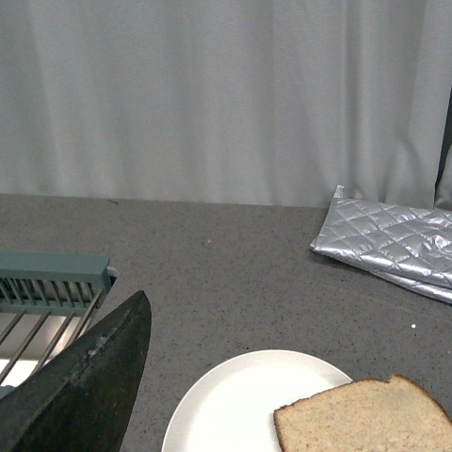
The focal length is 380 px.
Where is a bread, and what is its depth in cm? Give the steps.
Location: (365, 414)
Edge pixels: (274, 413), (444, 413)
Size in pixels = 444 - 274 = 170 px
Actual size ≈ 14.5 cm
Distance = focal length × actual size / size in pixels = 380 × 14.5 / 170 = 32.4 cm
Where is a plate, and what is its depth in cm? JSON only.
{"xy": [225, 411], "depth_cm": 34.5}
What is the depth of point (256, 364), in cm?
37.8
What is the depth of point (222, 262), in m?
0.526
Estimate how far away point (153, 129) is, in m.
0.597
